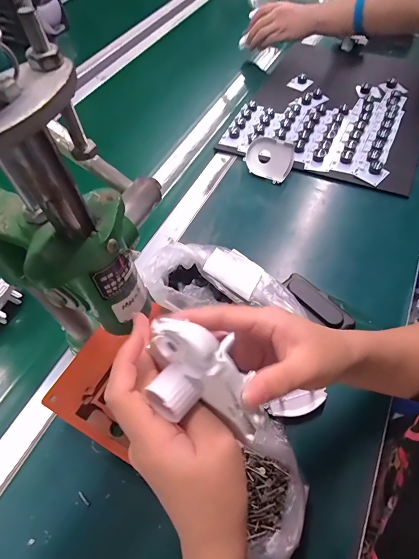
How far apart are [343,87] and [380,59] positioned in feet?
0.648

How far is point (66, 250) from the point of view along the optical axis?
0.195 metres

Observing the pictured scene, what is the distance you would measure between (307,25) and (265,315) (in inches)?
29.34

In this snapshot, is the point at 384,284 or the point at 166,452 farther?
the point at 384,284

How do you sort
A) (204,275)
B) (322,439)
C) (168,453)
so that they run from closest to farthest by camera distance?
(168,453), (322,439), (204,275)

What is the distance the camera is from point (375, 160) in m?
0.584

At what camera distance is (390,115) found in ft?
2.110

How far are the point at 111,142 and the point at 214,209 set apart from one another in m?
1.347

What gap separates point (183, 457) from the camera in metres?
0.183

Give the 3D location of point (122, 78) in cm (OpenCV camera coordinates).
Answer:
(-36.6, -84.7, 144.4)

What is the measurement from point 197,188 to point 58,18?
811mm

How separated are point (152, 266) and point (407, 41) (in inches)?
32.75

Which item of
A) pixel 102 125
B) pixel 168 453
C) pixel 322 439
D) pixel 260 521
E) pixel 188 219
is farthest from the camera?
pixel 102 125

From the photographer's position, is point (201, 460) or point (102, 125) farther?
point (102, 125)

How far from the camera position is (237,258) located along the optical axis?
1.556ft

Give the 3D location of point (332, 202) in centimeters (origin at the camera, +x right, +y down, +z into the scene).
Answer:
(20.4, -12.8, 55.7)

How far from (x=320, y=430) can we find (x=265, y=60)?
3.453 ft

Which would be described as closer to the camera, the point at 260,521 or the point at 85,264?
the point at 85,264

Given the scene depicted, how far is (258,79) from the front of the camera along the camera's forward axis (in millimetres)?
837

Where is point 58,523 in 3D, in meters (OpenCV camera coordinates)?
(-0.172, 0.278, 0.382)

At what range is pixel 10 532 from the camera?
0.366 meters

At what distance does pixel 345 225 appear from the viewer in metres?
0.535

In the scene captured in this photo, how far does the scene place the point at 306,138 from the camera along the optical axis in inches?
24.97
